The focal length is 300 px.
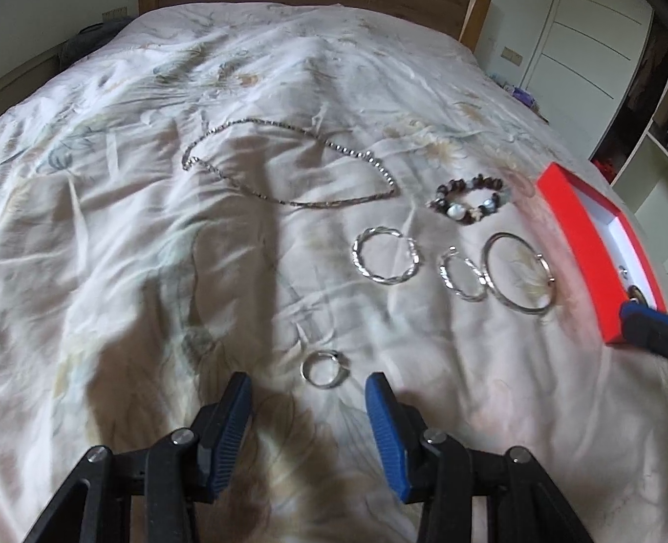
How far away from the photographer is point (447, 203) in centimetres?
22.8

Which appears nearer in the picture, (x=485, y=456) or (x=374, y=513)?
(x=485, y=456)

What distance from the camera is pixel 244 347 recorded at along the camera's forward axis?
125 mm

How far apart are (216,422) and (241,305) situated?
0.065 m

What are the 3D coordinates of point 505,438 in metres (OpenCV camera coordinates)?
(0.095, 0.085, 0.123)

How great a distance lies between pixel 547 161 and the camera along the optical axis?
38.4cm

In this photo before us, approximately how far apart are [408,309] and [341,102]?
25.3 centimetres

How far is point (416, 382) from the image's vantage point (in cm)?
13.5

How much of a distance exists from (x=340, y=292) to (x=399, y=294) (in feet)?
0.111

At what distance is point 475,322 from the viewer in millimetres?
168

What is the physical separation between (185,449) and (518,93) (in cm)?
208.7

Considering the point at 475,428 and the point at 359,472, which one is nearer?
the point at 359,472

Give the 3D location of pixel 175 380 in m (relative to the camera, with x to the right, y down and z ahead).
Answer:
(-0.062, 0.042, 0.101)

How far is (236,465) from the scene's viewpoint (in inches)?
3.82

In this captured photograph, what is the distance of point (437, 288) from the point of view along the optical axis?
0.175 m

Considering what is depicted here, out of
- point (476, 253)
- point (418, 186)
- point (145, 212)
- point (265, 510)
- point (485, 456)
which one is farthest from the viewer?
point (418, 186)

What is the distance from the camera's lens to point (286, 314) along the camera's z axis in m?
0.147
